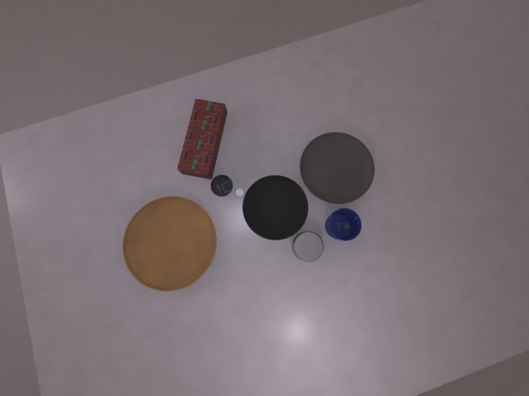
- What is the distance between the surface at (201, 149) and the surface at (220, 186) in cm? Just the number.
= 12
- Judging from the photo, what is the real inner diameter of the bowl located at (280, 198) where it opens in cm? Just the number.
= 18
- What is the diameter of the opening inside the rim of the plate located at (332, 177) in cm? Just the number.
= 22
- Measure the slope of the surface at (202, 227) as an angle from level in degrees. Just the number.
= 0
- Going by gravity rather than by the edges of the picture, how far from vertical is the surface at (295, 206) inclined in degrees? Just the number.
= 51
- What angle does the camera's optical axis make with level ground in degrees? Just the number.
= 80
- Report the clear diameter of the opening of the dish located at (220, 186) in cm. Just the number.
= 6
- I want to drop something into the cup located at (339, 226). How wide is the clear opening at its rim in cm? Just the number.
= 8
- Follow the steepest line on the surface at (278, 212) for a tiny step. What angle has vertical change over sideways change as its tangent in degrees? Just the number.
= 0
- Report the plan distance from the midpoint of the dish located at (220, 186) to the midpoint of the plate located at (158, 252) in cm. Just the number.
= 22
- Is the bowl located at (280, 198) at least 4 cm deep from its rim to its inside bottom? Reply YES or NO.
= YES
